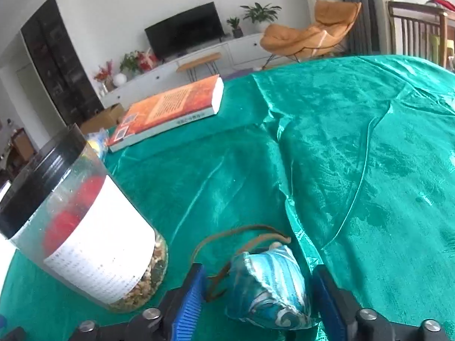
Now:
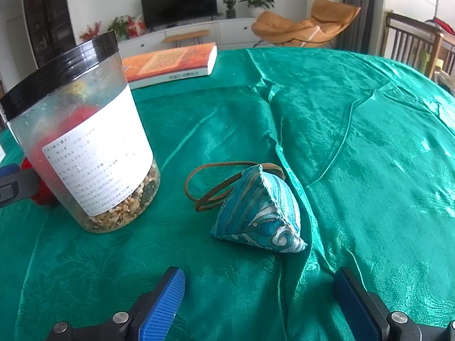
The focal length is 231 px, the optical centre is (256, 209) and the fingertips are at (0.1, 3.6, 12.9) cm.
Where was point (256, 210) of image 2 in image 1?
[251, 297]
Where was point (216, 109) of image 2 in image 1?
[223, 158]
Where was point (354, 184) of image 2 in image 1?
[374, 236]
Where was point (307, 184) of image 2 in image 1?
[321, 246]
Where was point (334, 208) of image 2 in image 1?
[350, 274]
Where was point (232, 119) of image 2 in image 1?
[240, 169]
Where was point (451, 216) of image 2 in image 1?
out of view
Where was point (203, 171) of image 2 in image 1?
[211, 242]
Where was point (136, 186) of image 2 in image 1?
[143, 272]
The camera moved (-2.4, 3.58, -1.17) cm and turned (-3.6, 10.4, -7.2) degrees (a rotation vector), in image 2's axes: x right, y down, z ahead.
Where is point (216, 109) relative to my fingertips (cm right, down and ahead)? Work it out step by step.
Same point in image 1: (223, 158)
Lens distortion: too large to triangulate
Depth: about 23.4 cm
Right of the camera: about -4.4 cm
Down from the camera: about -10.9 cm
From the fingertips = (right, down, depth) - fingertips = (-4.4, -10.9, 23.4) - (0.1, 3.6, 12.9) = (-4.5, -14.5, 10.5) cm
Between the fingers? no
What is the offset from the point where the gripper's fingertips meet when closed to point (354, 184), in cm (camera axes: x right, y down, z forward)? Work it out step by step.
Same point in image 1: (374, 236)
Lens distortion: too large to triangulate
Depth: about 16.2 cm
Right of the camera: about 7.4 cm
Down from the camera: about -1.8 cm
From the fingertips = (right, down, depth) - fingertips = (7.4, -1.8, 16.2) - (0.1, 3.6, 12.9) = (7.3, -5.4, 3.3) cm
Between the fingers? no
